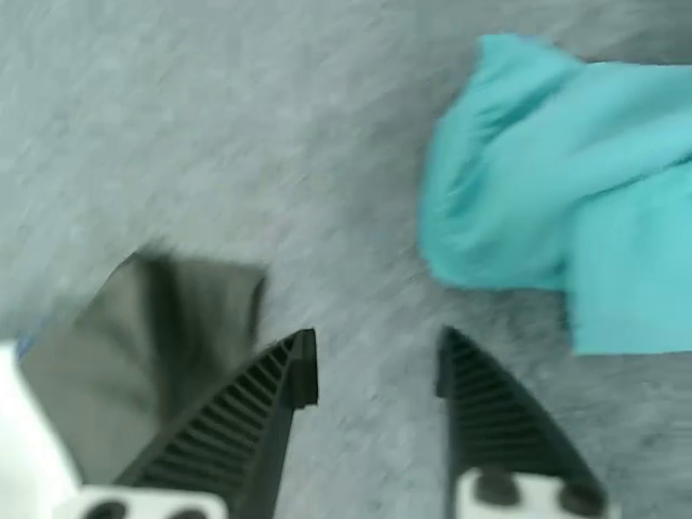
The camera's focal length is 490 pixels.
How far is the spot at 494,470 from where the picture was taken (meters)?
0.080
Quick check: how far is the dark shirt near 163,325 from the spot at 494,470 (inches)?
7.6
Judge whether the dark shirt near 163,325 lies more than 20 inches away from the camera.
No
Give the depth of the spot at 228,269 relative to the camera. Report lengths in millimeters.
261
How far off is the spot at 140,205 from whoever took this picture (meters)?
0.276
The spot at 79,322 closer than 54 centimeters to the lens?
Yes
